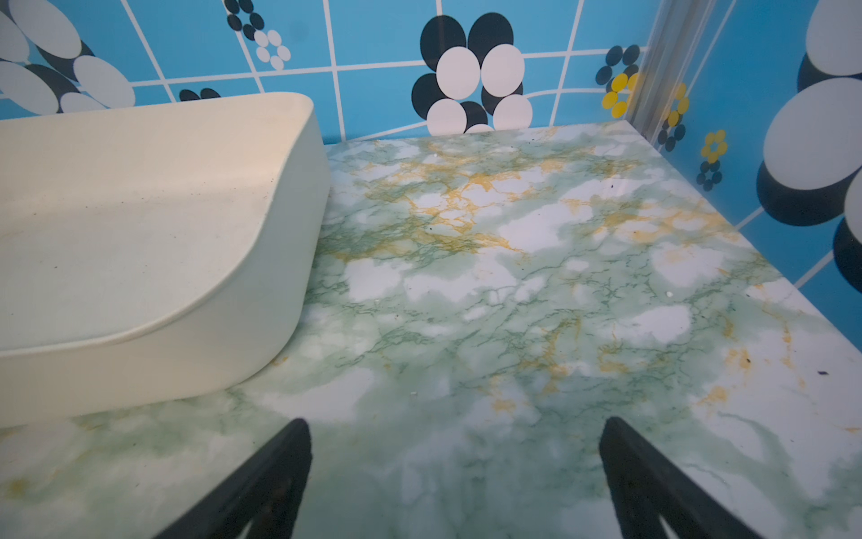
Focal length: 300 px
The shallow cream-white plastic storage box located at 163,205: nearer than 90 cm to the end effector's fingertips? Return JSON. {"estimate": true}
